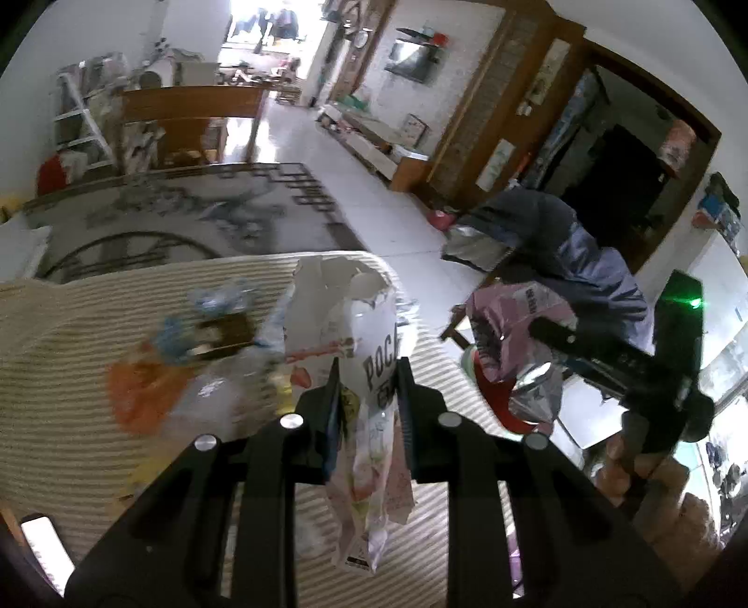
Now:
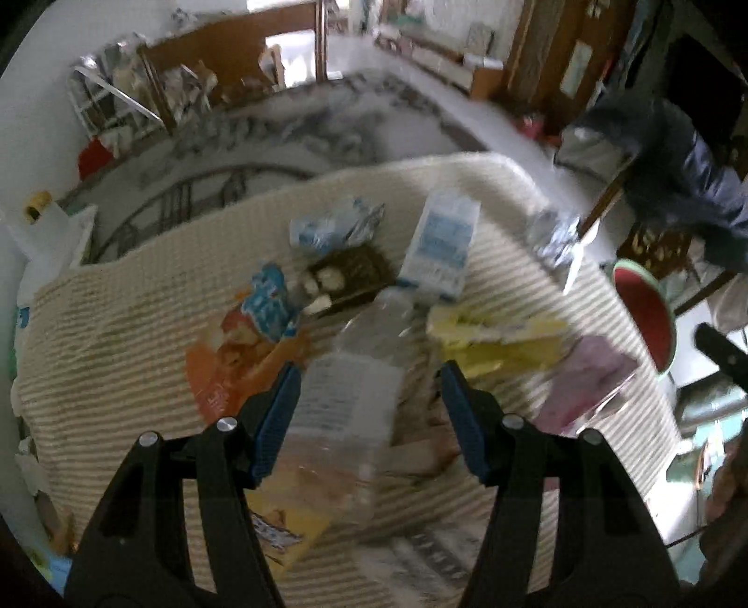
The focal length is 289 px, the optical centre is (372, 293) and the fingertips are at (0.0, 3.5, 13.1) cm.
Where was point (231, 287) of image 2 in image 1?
[146, 327]
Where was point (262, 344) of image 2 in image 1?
[164, 365]
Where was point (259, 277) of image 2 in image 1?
[167, 323]
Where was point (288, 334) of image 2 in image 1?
[180, 363]
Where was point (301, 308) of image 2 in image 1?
[189, 349]
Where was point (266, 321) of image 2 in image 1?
[168, 351]
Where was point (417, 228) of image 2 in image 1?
[276, 308]
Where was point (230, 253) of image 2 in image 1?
[149, 302]
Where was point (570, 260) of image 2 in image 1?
[400, 338]
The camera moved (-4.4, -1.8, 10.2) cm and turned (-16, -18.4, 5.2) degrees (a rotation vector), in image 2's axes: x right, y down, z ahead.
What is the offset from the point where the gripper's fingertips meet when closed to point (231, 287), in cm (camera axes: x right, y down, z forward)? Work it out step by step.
Match in image 1: (146, 327)
Lens distortion: too large to triangulate
Depth ≈ 24.6 cm
Right of the camera ≈ -13.1 cm
Down from the camera ≈ -0.5 cm
Offset = (right, down, depth) - fingertips = (-13.1, -0.5, 24.6) - (0.0, 3.5, 13.1) = (-13.1, -4.0, 11.5) cm
Is that point where the fingertips would close? no
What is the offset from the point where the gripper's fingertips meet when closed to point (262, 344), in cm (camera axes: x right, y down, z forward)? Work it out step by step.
Match in image 1: (164, 365)
Lens distortion: too large to triangulate
Depth ≈ 17.4 cm
Right of the camera ≈ -7.0 cm
Down from the camera ≈ 3.3 cm
Offset = (right, down, depth) - fingertips = (-7.0, 3.3, 17.4) - (0.0, 3.5, 13.1) = (-7.0, -0.2, 4.3) cm
Is that point where the fingertips would close? no
